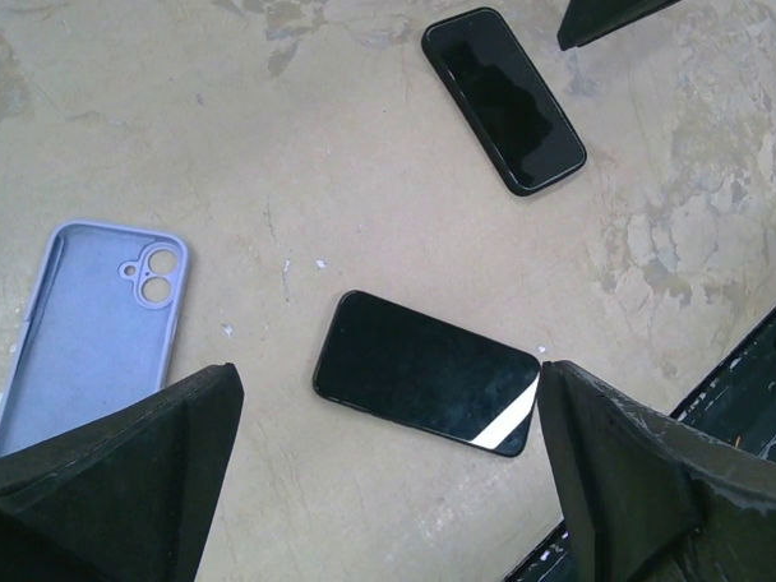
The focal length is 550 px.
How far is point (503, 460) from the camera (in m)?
0.36
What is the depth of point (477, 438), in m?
0.35
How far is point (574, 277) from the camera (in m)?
0.41
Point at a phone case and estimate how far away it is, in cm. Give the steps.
Location: (95, 333)
Edge pixels: (20, 331), (167, 368)
Size in pixels = sqrt((167 - 20)**2 + (368 - 331)**2) = 152 px
Actual size ~ 7.9 cm
Depth = focal length * actual size / size in pixels = 550 * 7.9 / 152 = 28.6 cm
